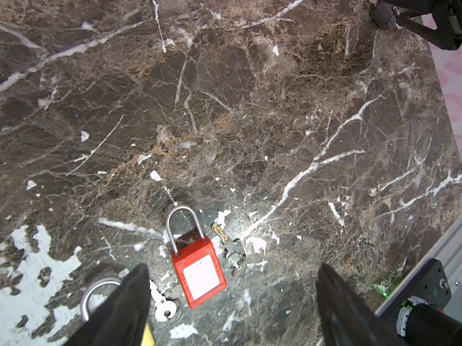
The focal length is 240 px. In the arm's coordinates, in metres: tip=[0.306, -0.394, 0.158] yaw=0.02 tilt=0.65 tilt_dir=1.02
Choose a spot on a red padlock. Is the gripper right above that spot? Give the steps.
Red padlock: pixel (194, 260)
Where the gripper would land: (172, 210)
Error right in the picture: about 0.019 m
Error up in the picture: about -0.043 m
Picture right, in the arm's axes = (cos(yaw), sin(yaw)) = (cos(0.02), sin(0.02)) = (1.000, 0.020)
Picture up, in the arm's axes = (-sin(yaw), cos(yaw)) = (-0.020, 1.000)
Move = error right * picture right + error up * picture up = 0.019 * (1.000, 0.020) + (-0.043) * (-0.020, 1.000) = (0.020, -0.043) m
Target = tip + move = (0.306, -0.394) + (0.020, -0.043) = (0.326, -0.437) m
Length of the move = sqrt(0.020^2 + (-0.043)^2) = 0.047 m
Lined up (within 0.02 m)? 0.047 >= 0.02, so no
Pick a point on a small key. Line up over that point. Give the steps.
Small key: pixel (166, 307)
Where the gripper would land: (172, 210)
Error right in the picture: about -0.002 m
Error up in the picture: about -0.087 m
Picture right, in the arm's axes = (cos(yaw), sin(yaw)) = (cos(0.02), sin(0.02)) = (1.000, 0.020)
Picture up, in the arm's axes = (-sin(yaw), cos(yaw)) = (-0.020, 1.000)
Move = error right * picture right + error up * picture up = -0.002 * (1.000, 0.020) + (-0.087) * (-0.020, 1.000) = (0.000, -0.087) m
Target = tip + move = (0.306, -0.394) + (0.000, -0.087) = (0.306, -0.481) m
Length of the move = sqrt(0.000^2 + (-0.087)^2) = 0.087 m
Already lined up (within 0.02 m)? 0.087 >= 0.02, so no
